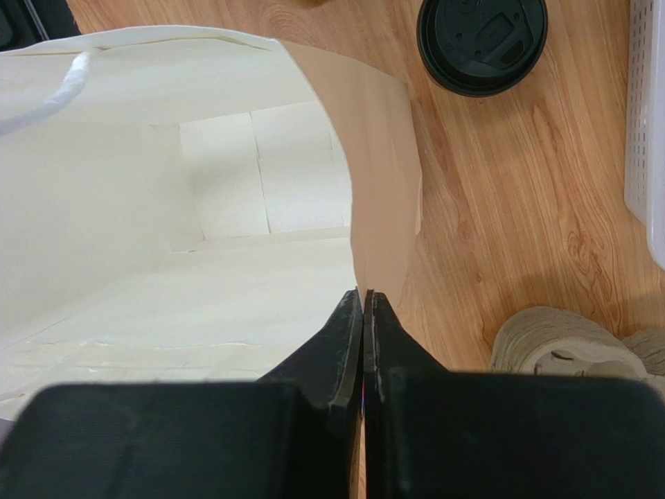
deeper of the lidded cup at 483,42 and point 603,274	Point 603,274.
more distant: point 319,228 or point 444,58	Point 319,228.
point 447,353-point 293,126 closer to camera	Point 293,126.
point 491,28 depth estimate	28.8 centimetres.
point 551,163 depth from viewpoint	40.1 centimetres.
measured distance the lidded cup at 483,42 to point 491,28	1.0 centimetres.
